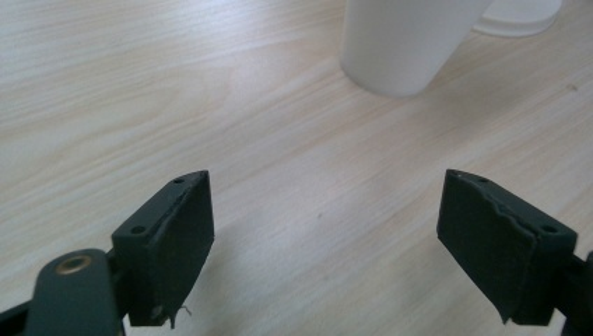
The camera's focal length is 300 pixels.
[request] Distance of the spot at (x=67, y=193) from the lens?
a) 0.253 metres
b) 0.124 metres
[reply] b
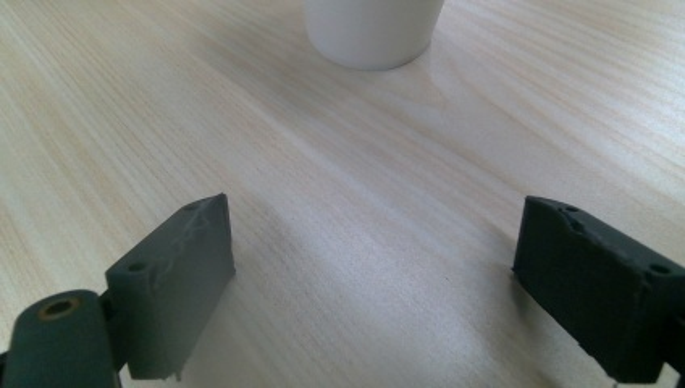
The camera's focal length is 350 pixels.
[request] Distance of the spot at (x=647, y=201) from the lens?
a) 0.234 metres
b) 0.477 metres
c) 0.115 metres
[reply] c
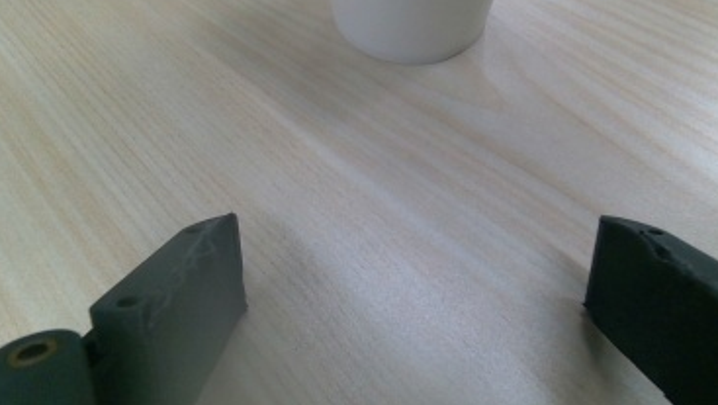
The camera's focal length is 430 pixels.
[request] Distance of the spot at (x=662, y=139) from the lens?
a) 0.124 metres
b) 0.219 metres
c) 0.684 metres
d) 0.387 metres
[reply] a
